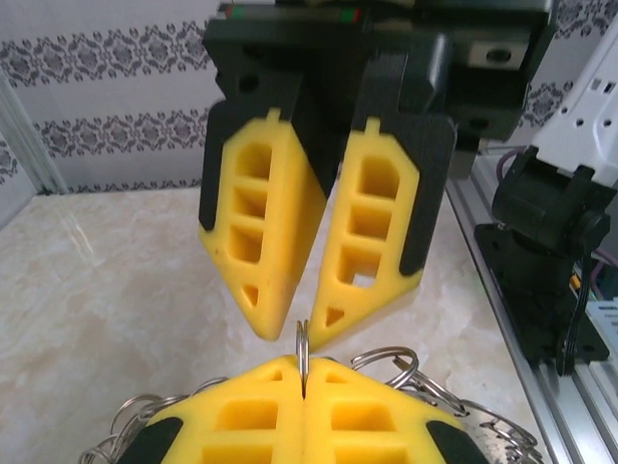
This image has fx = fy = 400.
What's the 3D distance pixel <347, 274> to pixel <101, 432>? (Unit: cm) Number only.
34.9
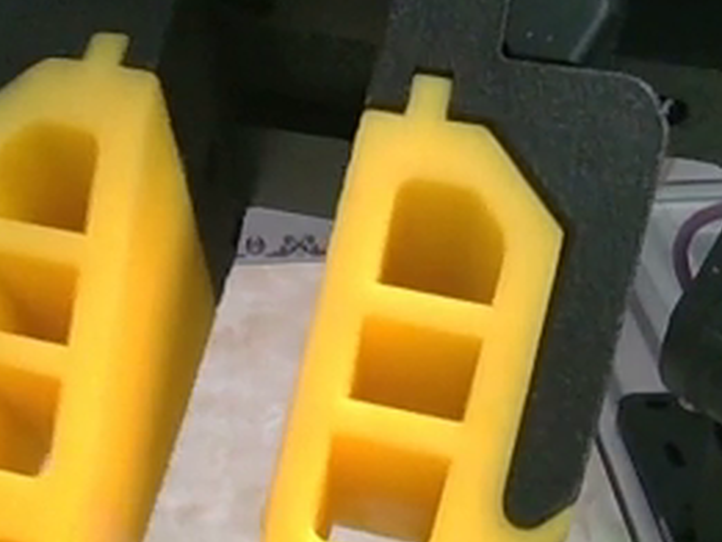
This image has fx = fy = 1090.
What's the 3D distance pixel <419, 70> to pixel <311, 211>? (Unit: cm) Number only.
6.0
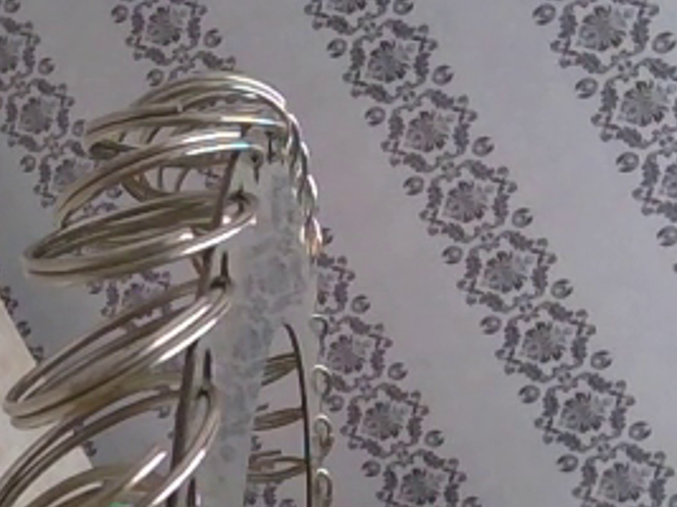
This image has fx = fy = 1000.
What's the 3D distance pixel <614, 252> to pixel <384, 482>? (Unit: cm) Number only.
24.2
